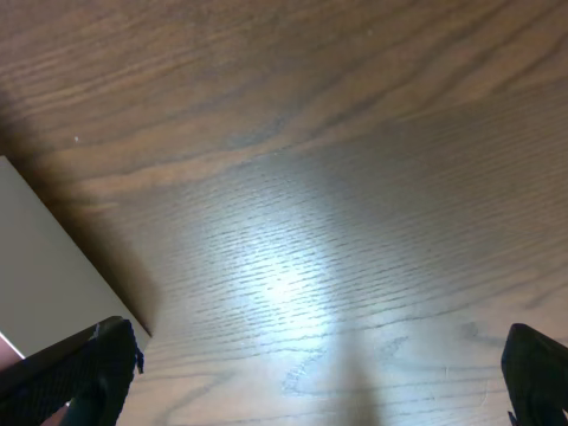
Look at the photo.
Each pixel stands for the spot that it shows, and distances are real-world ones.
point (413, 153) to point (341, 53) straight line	8.4 cm
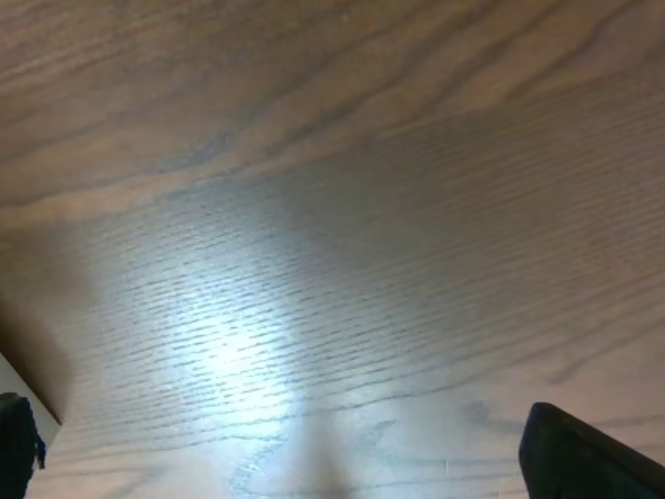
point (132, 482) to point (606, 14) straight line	39.9 cm
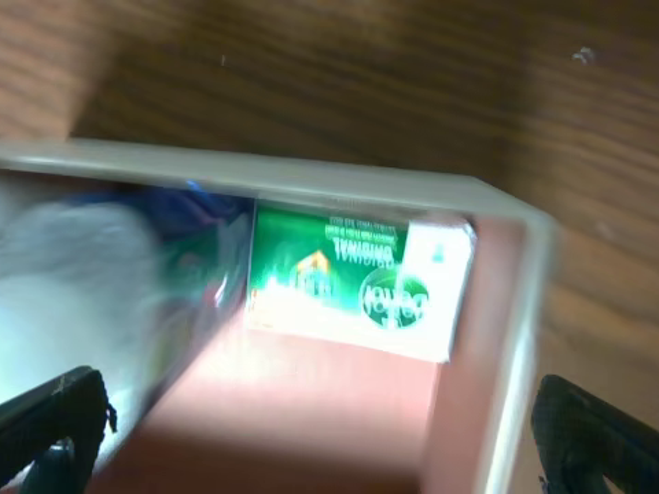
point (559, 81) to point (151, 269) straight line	17.0 cm
